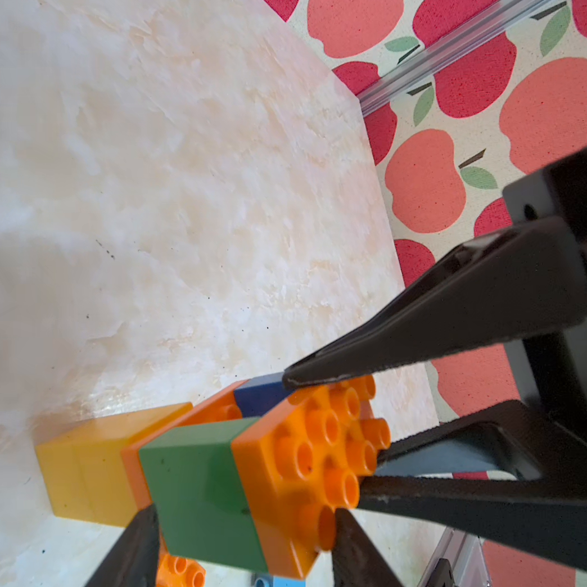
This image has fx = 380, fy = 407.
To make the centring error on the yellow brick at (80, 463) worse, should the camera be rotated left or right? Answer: Right.
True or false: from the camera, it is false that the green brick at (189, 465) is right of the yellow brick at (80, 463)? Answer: False.
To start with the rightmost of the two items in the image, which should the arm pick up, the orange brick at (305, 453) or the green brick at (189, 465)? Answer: The orange brick.
